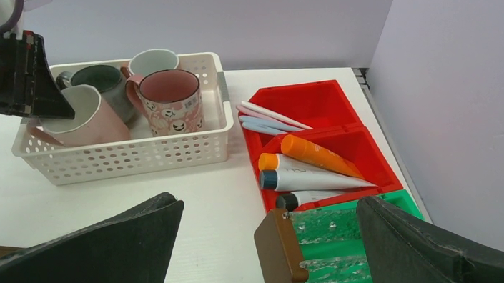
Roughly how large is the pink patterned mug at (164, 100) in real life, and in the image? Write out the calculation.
Actual size ≈ 9.8 cm
Opposite edges: (161, 71), (168, 134)
Size in pixels = √((168 - 161)² + (134 - 71)²) = 63 px
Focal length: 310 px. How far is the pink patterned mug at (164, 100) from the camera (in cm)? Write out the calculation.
Depth = focal length · actual size / size in pixels = 310 · 9.8 / 63 = 48.2 cm
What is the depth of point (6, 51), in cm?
34.2
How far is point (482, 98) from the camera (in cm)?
42.4
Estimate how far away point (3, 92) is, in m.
0.35
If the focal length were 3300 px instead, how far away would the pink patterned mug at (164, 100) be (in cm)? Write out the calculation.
Depth = focal length · actual size / size in pixels = 3300 · 9.8 / 63 = 513.3 cm
